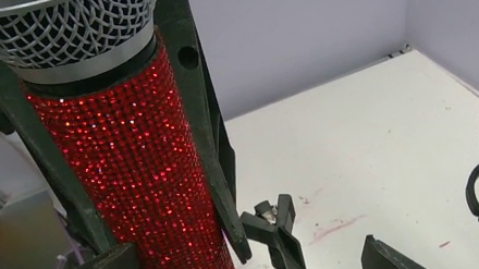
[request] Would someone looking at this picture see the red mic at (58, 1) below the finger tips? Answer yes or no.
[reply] No.
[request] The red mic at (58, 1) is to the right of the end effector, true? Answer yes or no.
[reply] No.
